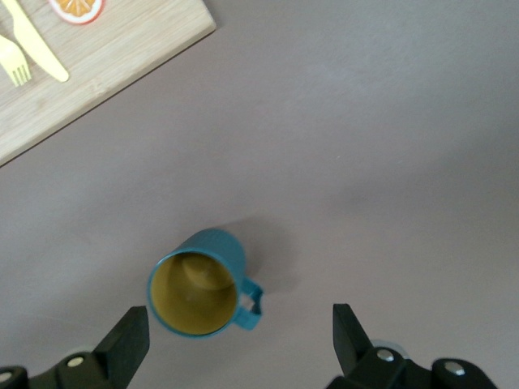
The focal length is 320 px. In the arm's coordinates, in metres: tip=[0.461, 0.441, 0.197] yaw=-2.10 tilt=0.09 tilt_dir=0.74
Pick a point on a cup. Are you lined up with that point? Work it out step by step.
Cup: at (199, 283)
Going straight down, the gripper lands at: (264, 232)
Offset right in the image ≈ -0.076 m
Offset up in the image ≈ -0.058 m
Image right, in the arm's axes = (cos(yaw), sin(yaw)) = (cos(-2.10), sin(-2.10)) = (-0.505, -0.863)
Image up, in the arm's axes = (-sin(yaw), cos(yaw)) = (0.863, -0.505)
Move = offset right * image right + offset up * image up = -0.076 * (-0.505, -0.863) + (-0.058) * (0.863, -0.505) = (-0.012, 0.095) m
New position = tip + move = (0.461, 0.441) + (-0.012, 0.095) = (0.449, 0.536) m
Length of the move = sqrt((-0.012)^2 + 0.095^2) = 0.096 m
Lined up (within 0.02 m)? 0.096 >= 0.02, so no
